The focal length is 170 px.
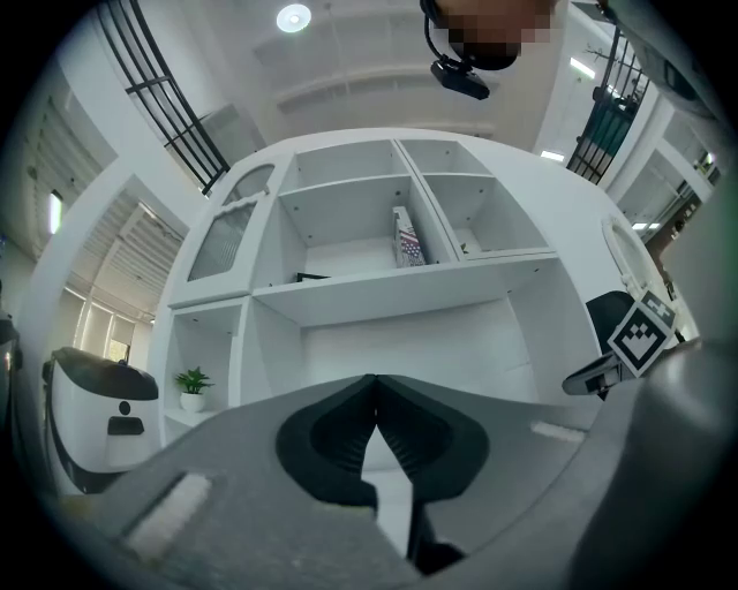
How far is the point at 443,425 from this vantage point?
55mm

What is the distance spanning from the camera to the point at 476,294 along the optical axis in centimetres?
44.0

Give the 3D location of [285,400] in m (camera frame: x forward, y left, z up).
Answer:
(0.070, 0.041, -0.052)

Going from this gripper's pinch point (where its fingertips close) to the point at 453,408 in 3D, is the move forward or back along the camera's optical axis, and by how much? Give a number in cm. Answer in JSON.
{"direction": "back", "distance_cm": 4.8}

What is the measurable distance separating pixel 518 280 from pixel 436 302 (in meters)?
0.236

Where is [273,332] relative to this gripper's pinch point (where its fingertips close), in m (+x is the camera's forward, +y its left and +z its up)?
(0.248, 0.228, -0.038)

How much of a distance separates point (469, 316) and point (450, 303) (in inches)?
4.11

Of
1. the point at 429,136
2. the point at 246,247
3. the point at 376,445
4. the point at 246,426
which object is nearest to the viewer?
the point at 246,426

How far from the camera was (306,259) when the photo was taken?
632 millimetres

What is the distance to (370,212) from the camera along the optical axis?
0.540 metres

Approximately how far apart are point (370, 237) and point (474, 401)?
638mm

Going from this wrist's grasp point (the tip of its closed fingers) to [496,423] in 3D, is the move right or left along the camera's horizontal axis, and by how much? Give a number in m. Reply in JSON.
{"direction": "right", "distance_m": 0.038}

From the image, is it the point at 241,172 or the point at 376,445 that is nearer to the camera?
the point at 376,445

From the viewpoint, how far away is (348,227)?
587mm

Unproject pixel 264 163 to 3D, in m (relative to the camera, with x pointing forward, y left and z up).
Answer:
(0.546, 0.435, 0.528)

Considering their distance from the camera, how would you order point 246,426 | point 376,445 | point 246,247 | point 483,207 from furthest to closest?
point 483,207 > point 376,445 > point 246,247 > point 246,426

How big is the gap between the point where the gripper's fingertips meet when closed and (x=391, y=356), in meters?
0.417

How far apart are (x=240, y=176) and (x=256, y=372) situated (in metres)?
0.740

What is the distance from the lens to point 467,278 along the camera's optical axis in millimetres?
338

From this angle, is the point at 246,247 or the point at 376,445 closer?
the point at 246,247

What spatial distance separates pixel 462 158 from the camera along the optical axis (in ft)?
1.840

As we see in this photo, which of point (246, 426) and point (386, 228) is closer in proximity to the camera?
point (246, 426)

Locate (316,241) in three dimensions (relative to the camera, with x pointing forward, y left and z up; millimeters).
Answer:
(626, 207, 192)

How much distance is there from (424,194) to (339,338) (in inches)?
18.90

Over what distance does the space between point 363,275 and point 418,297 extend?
0.166 metres

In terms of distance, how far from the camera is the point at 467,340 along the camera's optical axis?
0.488m

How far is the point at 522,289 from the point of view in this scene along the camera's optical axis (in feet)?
1.427
